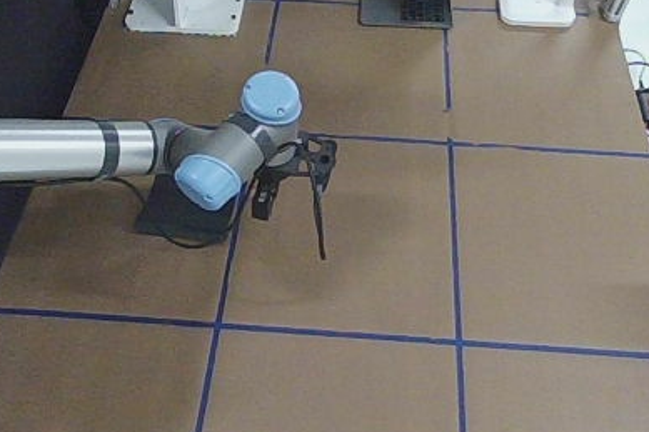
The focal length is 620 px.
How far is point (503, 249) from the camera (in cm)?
110.5
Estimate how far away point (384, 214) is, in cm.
114.5
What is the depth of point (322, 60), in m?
1.365
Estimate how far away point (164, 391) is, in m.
0.963
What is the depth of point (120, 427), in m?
0.933
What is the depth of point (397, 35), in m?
1.407
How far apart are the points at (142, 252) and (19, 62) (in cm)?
50.9
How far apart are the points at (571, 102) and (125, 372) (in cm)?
100.2
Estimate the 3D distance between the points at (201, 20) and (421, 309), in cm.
82.2
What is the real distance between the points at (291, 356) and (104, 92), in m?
0.696
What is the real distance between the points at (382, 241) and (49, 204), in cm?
62.6
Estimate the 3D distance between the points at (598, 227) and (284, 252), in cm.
57.3
